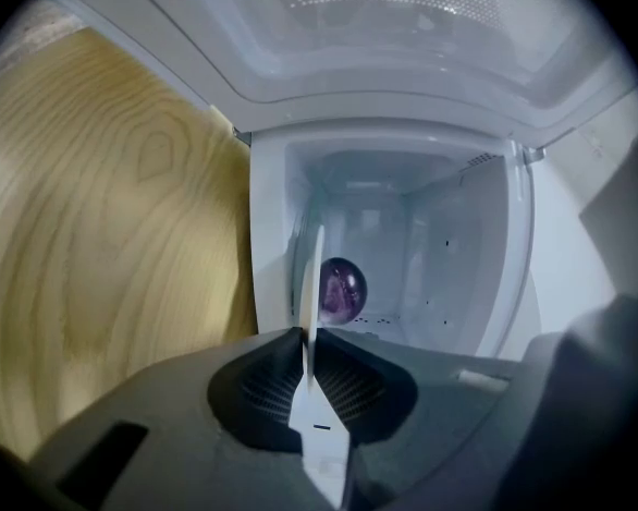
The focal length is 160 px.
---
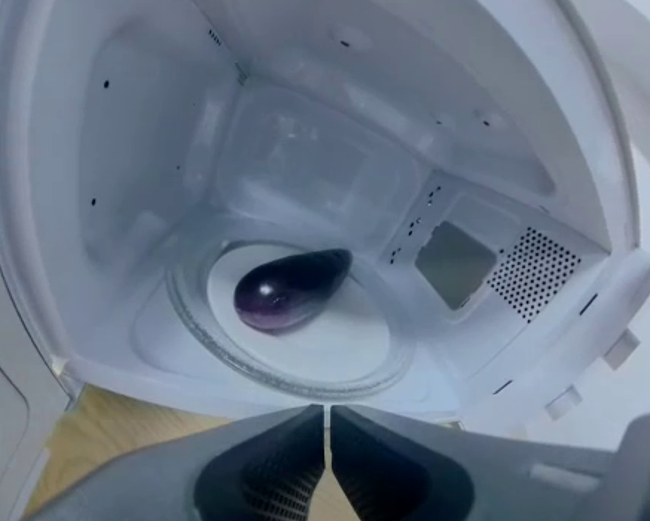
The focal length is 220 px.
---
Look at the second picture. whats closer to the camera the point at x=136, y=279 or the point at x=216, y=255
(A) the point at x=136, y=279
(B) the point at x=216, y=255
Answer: (A)
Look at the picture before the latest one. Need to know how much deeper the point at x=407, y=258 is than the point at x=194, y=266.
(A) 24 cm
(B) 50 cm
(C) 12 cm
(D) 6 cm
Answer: (A)
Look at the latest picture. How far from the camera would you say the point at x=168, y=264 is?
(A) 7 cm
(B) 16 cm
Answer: (B)
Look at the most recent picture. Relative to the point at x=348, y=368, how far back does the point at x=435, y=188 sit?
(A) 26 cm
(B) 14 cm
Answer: (B)
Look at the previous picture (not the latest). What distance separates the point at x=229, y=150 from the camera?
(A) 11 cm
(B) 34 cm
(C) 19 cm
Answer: (A)
